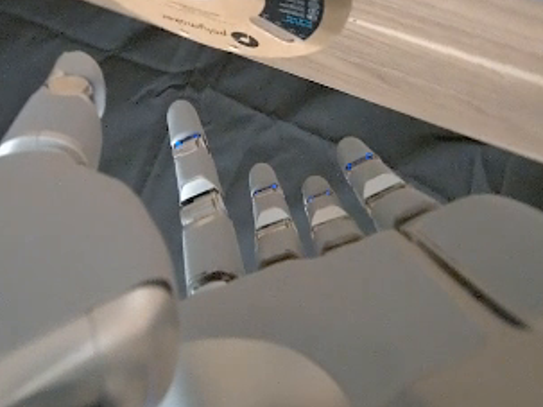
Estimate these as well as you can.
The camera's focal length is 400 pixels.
true distance point column 506, row 156 to point column 429, row 173: 9.1 cm.
estimated depth of point column 429, row 173: 52.6 cm.
proximity winner point column 328, row 0 vs point column 163, row 214: Point column 328, row 0.
point column 506, row 156 observed depth: 53.0 cm.
distance between point column 232, row 203 and point column 163, row 214: 9.2 cm.
point column 540, row 205 depth estimate: 53.3 cm.
